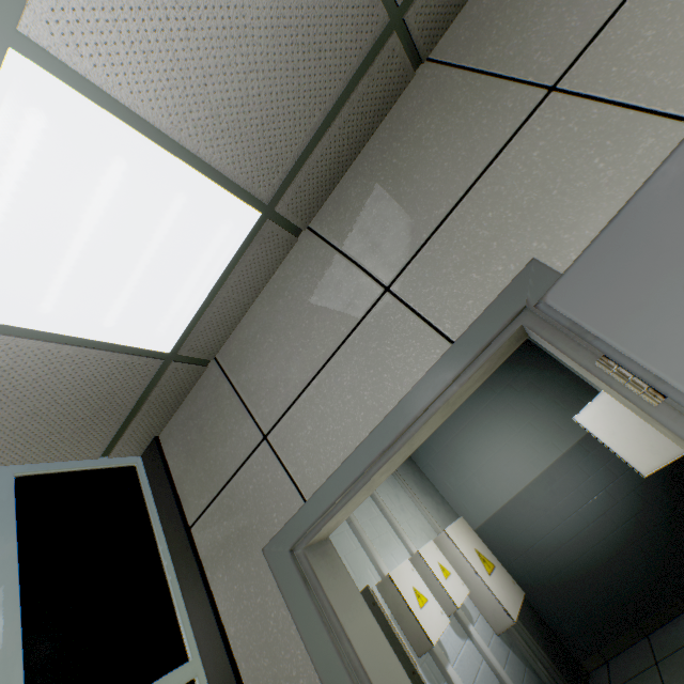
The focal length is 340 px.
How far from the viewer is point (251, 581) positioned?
1.67 metres

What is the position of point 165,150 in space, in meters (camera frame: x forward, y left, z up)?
(1.33, 0.69, 0.75)

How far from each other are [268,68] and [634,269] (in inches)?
57.5

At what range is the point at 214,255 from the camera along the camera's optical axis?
68.0 inches

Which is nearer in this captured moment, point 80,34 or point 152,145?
point 80,34

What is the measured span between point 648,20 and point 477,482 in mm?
4588

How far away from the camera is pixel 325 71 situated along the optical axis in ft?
4.81

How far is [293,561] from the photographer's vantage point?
5.00 feet

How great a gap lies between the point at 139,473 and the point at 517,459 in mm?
4206

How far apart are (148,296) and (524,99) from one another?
6.11 ft

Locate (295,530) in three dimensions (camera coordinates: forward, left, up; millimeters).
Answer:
(1549, 211, -854)

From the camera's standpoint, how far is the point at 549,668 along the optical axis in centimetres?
324

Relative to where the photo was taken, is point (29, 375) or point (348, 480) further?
point (29, 375)

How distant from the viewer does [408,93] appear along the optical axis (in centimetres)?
171

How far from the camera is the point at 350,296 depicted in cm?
167

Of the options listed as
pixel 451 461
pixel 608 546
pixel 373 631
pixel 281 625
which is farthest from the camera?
pixel 451 461

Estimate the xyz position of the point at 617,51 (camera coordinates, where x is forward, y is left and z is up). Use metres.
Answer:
(1.22, -0.98, 1.03)

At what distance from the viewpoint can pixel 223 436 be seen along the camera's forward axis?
6.53 feet

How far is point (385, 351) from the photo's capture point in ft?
4.94

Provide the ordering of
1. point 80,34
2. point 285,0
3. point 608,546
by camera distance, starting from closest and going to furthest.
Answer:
point 80,34
point 285,0
point 608,546

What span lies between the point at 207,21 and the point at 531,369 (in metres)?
4.66

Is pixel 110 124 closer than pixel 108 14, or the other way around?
pixel 108 14

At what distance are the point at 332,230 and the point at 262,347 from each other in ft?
2.49
